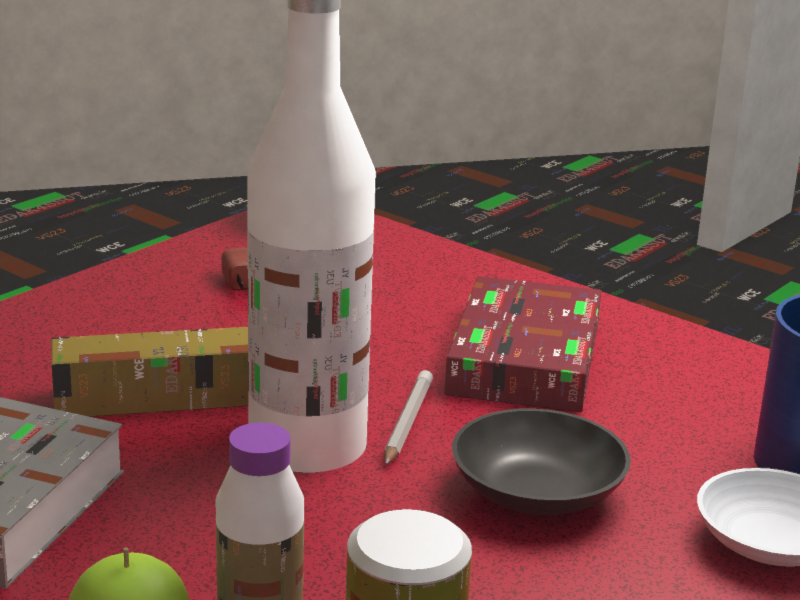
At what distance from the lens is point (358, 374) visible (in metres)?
0.931

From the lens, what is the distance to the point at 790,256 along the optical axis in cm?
319.8

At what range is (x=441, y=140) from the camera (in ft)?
11.887

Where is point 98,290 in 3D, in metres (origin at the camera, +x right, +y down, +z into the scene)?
(-0.234, -0.007, 1.173)

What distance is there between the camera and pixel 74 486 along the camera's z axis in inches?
34.59

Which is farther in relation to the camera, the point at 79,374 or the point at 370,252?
the point at 79,374

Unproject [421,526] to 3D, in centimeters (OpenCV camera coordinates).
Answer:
(0.9, 9.7, 64.9)

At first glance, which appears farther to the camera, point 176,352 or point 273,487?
point 176,352

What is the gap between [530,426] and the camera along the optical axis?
966mm

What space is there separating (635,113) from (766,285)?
2.719 ft

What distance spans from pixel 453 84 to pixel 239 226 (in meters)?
2.327

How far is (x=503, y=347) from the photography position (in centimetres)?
104.2

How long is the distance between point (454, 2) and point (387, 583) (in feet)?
9.778

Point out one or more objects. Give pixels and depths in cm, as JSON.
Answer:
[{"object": "pencil", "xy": [407, 416], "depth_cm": 99.1}, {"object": "bowl", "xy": [540, 460], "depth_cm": 95.6}]

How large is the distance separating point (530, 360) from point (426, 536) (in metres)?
0.395

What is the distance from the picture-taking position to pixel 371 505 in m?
0.909

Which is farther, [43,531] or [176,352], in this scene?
[176,352]

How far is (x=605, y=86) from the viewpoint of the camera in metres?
3.689
